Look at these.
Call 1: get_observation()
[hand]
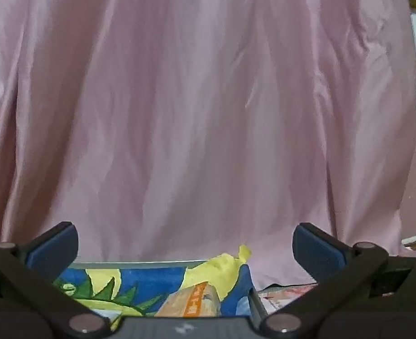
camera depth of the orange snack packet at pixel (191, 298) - 0.298m
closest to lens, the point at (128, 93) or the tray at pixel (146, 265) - the tray at pixel (146, 265)
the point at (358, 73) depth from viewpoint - 0.553m
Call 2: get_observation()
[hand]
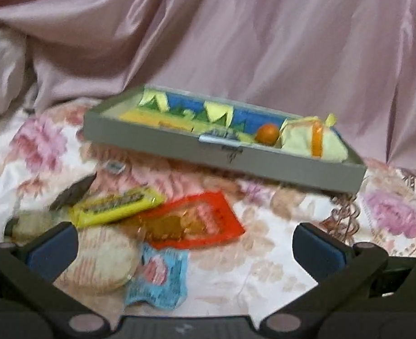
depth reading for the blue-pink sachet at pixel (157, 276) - 0.298m
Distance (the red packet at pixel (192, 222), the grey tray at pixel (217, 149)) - 0.087m
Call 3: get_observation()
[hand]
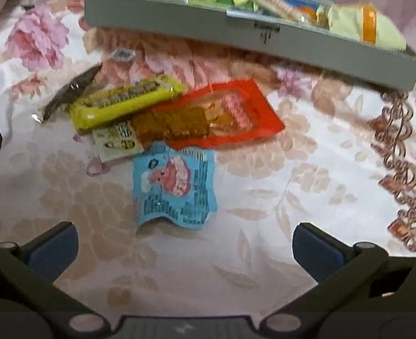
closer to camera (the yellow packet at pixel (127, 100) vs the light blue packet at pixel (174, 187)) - the light blue packet
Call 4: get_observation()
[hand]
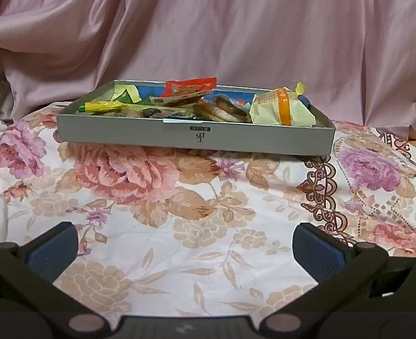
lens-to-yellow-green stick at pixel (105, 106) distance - 0.427m
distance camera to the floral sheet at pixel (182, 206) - 0.403m
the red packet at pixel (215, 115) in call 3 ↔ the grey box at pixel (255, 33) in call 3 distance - 0.084m
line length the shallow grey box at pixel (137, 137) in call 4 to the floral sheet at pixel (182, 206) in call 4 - 0.099m
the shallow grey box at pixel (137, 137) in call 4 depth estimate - 0.393m
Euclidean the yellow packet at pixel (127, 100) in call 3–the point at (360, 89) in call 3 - 0.230m
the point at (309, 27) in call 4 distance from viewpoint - 0.665m
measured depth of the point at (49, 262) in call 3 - 0.097m
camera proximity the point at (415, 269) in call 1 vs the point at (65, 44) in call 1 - the point at (415, 269) in call 1
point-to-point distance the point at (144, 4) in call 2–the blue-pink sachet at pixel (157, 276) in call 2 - 0.480m
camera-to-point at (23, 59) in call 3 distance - 0.336m
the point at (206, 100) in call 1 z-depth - 0.531m
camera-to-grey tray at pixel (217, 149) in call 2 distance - 0.374m
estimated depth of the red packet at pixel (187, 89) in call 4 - 0.478m
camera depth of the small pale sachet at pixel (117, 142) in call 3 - 0.274m
